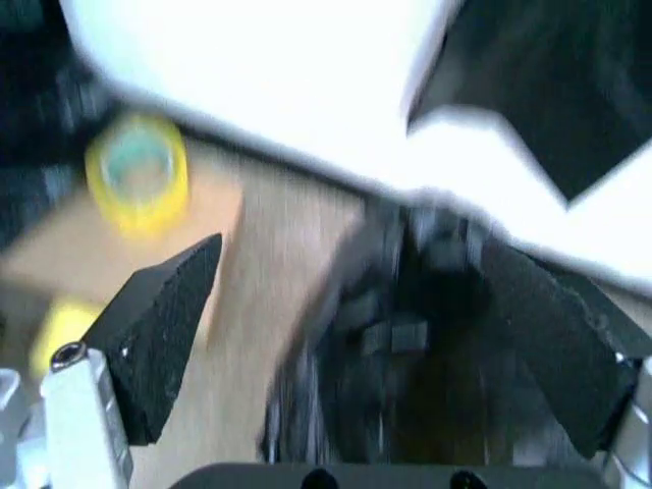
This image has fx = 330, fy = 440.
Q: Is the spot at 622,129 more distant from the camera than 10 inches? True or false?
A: true
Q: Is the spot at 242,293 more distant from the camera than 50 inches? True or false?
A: false
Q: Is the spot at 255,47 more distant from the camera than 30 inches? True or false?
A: false
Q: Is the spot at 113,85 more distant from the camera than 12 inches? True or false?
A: true
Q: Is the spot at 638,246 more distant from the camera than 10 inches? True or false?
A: true
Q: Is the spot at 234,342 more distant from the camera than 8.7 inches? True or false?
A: true
